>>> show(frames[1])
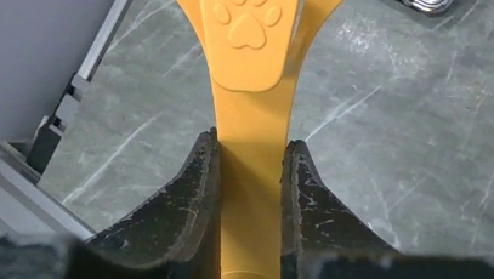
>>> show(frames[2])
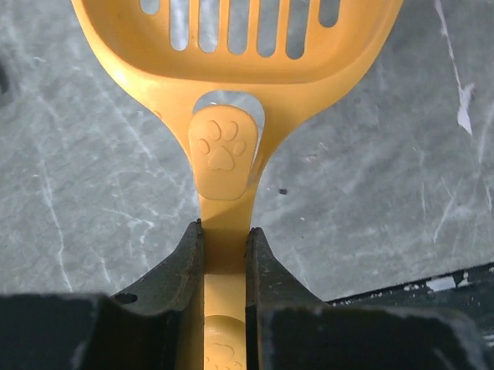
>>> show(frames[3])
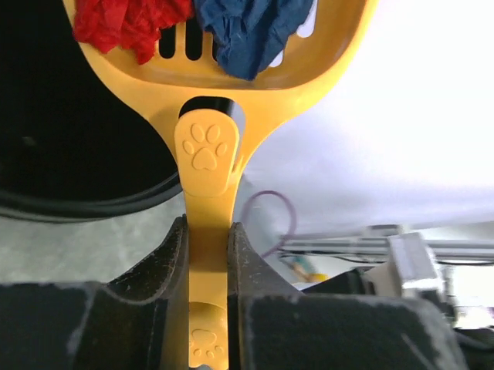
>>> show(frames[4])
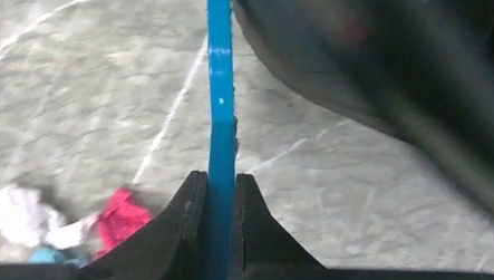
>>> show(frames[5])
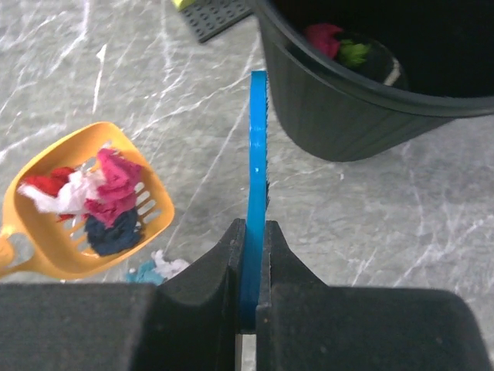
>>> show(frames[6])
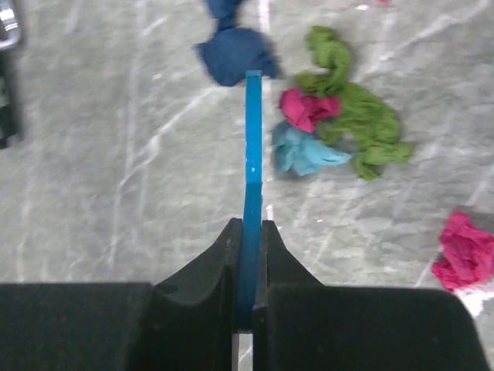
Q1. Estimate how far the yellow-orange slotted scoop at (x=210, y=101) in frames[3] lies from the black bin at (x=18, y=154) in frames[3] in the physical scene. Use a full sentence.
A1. The distance of the black bin at (x=18, y=154) in frames[3] from the yellow-orange slotted scoop at (x=210, y=101) in frames[3] is about 13.3 in.

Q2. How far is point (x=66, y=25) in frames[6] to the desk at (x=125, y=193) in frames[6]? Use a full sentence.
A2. Point (x=66, y=25) in frames[6] and the desk at (x=125, y=193) in frames[6] sit about 6.5 in from each other.

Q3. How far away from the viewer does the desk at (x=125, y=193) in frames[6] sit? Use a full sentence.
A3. The estimated depth of the desk at (x=125, y=193) in frames[6] from the camera is 13.7 in.

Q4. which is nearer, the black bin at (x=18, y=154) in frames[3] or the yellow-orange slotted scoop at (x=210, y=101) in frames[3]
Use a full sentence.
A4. Of the black bin at (x=18, y=154) in frames[3] and the yellow-orange slotted scoop at (x=210, y=101) in frames[3], the camera is closer to the yellow-orange slotted scoop.

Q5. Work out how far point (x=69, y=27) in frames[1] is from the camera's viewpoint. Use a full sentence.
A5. The estimated depth of point (x=69, y=27) in frames[1] from the camera is 17.0 in.

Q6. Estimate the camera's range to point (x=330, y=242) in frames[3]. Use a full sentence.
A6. Point (x=330, y=242) in frames[3] sits 32.5 in from the camera.

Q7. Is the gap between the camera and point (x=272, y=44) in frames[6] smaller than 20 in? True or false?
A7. True.

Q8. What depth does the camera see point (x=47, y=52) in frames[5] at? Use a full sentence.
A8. Point (x=47, y=52) in frames[5] is at a depth of 18.8 in.

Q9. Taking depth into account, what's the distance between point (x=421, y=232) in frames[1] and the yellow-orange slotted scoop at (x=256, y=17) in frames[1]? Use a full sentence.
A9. Between point (x=421, y=232) in frames[1] and the yellow-orange slotted scoop at (x=256, y=17) in frames[1], the distance is 10.4 in.

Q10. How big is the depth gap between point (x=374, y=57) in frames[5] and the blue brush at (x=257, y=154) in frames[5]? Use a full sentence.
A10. Taking the blue brush at (x=257, y=154) in frames[5] as the reference, point (x=374, y=57) in frames[5] is farther away by 10.3 in.

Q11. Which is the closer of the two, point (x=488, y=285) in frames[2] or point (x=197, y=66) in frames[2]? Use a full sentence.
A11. Point (x=488, y=285) in frames[2] and point (x=197, y=66) in frames[2] differ in depth, and the closer of them is point (x=197, y=66) in frames[2].

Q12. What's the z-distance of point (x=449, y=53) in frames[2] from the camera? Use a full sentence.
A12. The depth of point (x=449, y=53) in frames[2] is 8.5 in.

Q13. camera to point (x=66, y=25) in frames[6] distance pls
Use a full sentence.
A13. Point (x=66, y=25) in frames[6] is at a depth of 12.4 in.

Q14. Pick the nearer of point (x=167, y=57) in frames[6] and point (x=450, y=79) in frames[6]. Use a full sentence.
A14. Between point (x=167, y=57) in frames[6] and point (x=450, y=79) in frames[6], the one more in the foreground is point (x=450, y=79) in frames[6].

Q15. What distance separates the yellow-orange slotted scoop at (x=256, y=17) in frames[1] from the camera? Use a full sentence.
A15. From the lens, the yellow-orange slotted scoop at (x=256, y=17) in frames[1] is about 4.2 in away.

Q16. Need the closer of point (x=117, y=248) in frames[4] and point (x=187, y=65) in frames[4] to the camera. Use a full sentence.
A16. Of point (x=117, y=248) in frames[4] and point (x=187, y=65) in frames[4], the one in front from the camera's view is point (x=117, y=248) in frames[4].

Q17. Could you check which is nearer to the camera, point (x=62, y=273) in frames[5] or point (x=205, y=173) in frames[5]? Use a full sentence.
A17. Comparing how far point (x=62, y=273) in frames[5] and point (x=205, y=173) in frames[5] are from the camera, the nearer is point (x=62, y=273) in frames[5].

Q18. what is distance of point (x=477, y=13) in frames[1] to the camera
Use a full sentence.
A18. Point (x=477, y=13) in frames[1] lies at roughly 12.5 in from the camera.

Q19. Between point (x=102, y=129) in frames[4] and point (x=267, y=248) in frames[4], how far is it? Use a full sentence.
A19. Measured in 3D, the distance from point (x=267, y=248) in frames[4] to point (x=102, y=129) in frames[4] is 9.3 in.

